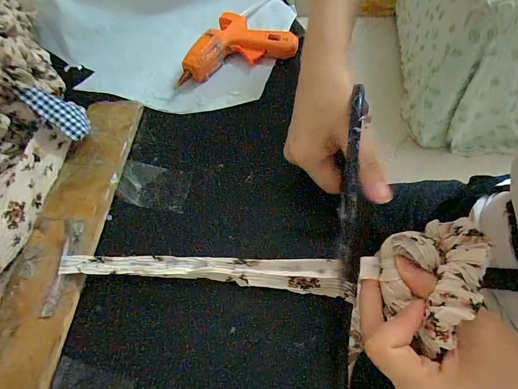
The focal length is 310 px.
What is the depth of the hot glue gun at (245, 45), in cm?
40.3
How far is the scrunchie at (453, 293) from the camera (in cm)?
21.1
